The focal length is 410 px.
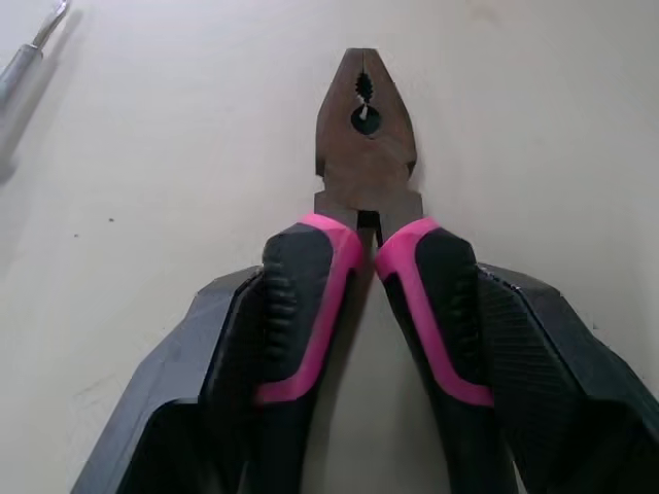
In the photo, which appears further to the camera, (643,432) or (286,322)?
(286,322)

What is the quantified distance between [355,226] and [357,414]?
0.042 m

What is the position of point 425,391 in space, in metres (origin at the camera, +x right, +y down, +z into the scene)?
(0.021, 0.033, 0.091)

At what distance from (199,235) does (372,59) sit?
67 millimetres

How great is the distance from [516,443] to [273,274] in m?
0.054

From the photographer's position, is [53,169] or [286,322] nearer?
[286,322]

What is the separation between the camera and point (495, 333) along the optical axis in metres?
0.073

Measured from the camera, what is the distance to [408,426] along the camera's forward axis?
88 millimetres

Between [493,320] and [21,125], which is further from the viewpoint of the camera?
[21,125]

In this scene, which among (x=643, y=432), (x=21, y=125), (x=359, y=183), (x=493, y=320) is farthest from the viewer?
(x=21, y=125)

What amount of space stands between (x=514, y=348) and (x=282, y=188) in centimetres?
7.4

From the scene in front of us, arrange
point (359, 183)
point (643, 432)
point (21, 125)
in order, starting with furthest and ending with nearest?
1. point (21, 125)
2. point (359, 183)
3. point (643, 432)

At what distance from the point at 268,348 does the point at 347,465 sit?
0.104 ft

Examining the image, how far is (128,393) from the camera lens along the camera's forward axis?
0.057m

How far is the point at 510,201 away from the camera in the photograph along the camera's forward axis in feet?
0.366

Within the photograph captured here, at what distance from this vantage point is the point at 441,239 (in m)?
0.086

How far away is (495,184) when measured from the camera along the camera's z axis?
0.374 ft

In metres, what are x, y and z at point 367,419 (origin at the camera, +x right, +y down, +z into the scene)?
(0.008, 0.038, 0.088)

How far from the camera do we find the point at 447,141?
0.120 meters

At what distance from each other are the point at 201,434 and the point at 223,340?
0.014 metres

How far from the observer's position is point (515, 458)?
6.7cm

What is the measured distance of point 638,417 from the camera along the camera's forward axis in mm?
53

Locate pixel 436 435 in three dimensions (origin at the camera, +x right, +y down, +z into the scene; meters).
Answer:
(0.023, 0.042, 0.088)
